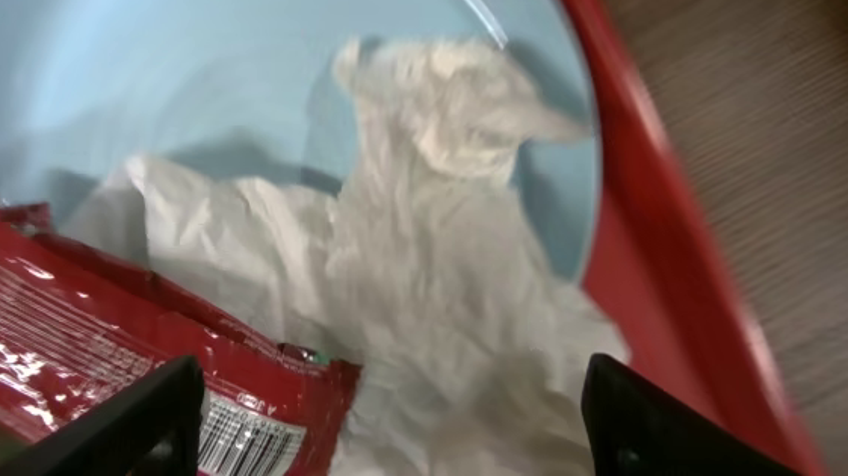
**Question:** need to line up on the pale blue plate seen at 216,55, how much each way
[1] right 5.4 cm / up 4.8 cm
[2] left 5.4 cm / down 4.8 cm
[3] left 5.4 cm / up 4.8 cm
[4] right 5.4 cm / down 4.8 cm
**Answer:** [3] left 5.4 cm / up 4.8 cm

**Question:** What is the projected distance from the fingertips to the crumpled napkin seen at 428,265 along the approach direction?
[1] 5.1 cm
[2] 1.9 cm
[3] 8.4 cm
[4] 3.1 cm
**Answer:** [4] 3.1 cm

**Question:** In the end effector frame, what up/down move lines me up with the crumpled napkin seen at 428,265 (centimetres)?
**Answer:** up 0.6 cm

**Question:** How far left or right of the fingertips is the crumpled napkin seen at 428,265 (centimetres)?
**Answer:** right 0.8 cm

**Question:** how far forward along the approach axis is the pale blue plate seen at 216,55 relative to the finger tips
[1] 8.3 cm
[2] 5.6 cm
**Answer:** [1] 8.3 cm

